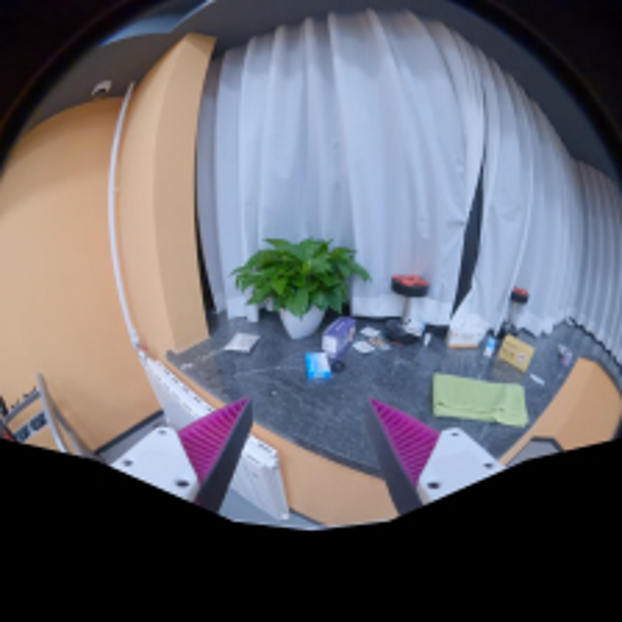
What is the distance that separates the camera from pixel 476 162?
0.638 m

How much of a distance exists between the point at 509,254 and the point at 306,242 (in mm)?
890

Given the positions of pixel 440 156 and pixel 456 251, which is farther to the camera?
pixel 456 251

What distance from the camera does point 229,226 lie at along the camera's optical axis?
955mm

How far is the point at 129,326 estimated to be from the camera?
1.060 meters

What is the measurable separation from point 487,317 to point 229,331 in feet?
3.884

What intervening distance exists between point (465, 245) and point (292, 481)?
44.34 inches

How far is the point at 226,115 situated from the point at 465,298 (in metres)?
1.316

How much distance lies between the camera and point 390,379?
2.516ft

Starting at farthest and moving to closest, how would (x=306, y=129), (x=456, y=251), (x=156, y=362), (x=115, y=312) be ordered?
(x=115, y=312), (x=156, y=362), (x=456, y=251), (x=306, y=129)

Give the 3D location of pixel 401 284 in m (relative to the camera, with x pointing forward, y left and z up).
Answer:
(0.891, -0.347, 0.098)

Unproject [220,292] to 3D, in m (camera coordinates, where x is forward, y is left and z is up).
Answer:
(1.166, 0.456, 0.086)

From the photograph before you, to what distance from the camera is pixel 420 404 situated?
25.56 inches

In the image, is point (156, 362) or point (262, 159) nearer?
point (262, 159)

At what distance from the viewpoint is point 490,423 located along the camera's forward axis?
20.37 inches

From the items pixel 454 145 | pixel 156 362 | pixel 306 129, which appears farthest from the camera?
pixel 156 362

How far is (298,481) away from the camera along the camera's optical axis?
2.208ft

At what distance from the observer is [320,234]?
98.6 cm

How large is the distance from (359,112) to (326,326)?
3.016 ft

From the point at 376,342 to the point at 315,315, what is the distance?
279mm

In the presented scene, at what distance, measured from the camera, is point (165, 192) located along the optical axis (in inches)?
25.67

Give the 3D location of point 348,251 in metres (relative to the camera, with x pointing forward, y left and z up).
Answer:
(0.921, -0.145, 0.229)

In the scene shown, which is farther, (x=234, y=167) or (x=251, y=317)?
(x=251, y=317)
